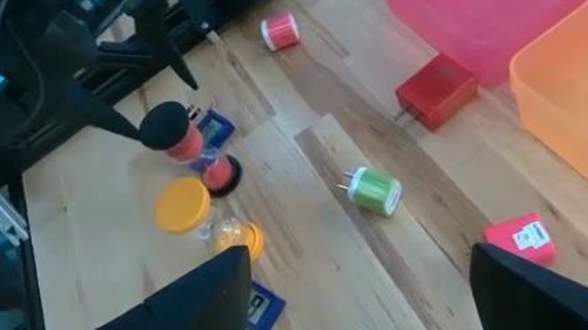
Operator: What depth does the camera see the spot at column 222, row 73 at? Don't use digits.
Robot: twenty-one inches
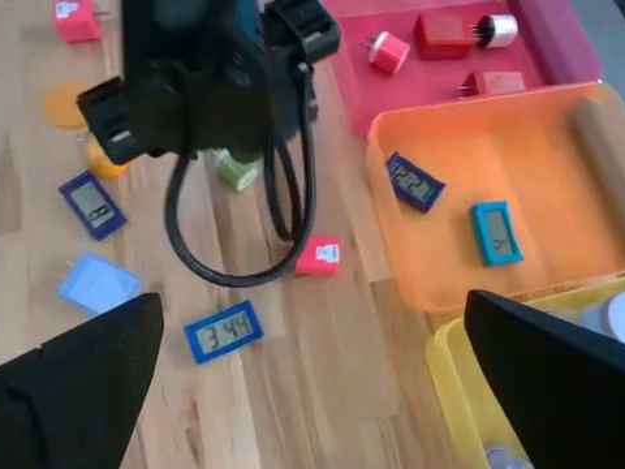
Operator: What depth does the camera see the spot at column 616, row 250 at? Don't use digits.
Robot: eighteen inches
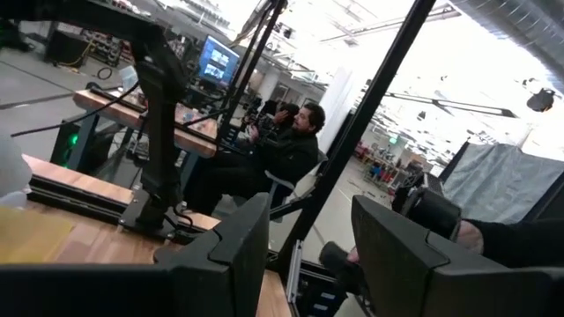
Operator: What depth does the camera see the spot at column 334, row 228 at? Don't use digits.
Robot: one hundred forty-six inches
